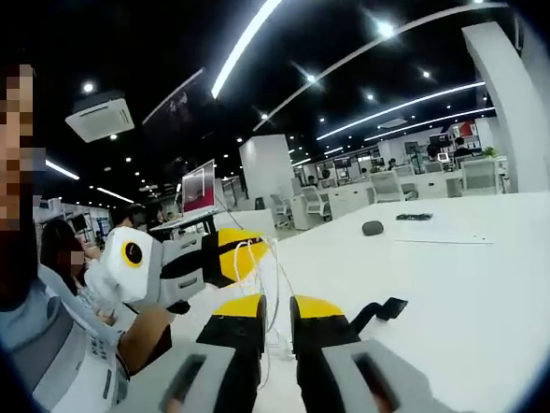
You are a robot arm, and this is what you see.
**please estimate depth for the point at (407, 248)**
0.40 meters

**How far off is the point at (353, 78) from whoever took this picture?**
2.93 meters

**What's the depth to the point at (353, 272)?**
0.38 meters

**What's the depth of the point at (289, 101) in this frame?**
3.50 meters

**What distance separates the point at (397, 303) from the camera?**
0.23 meters

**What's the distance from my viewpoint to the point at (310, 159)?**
5.21 meters

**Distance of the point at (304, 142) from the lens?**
5.21 meters

